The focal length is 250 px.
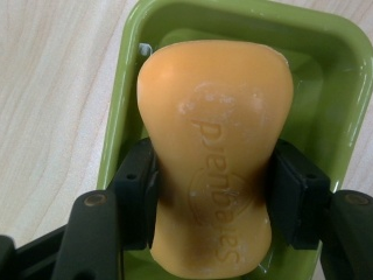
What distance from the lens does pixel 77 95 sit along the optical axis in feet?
0.42

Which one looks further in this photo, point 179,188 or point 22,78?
point 22,78

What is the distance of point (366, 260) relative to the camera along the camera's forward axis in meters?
0.05

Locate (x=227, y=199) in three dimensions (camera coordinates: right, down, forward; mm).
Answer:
(13, 19, 82)

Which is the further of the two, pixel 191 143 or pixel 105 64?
pixel 105 64

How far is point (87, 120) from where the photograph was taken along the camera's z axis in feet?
0.43

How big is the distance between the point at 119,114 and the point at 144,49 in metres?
0.03

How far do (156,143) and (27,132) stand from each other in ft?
0.30

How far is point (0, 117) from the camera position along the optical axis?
0.13m

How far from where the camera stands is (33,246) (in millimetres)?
62

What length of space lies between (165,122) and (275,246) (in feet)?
0.22

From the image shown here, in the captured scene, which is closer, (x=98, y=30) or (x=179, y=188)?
(x=179, y=188)

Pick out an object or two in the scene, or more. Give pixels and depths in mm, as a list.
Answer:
- green soap dish (348, 70): 91 mm

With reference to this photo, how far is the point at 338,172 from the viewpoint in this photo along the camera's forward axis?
94 millimetres

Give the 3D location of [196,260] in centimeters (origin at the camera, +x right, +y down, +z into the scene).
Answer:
(0.3, 4.2, 8.7)

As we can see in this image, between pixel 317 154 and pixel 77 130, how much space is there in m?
0.12

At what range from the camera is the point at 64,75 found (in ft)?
0.42

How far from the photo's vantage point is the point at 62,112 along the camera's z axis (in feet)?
0.43
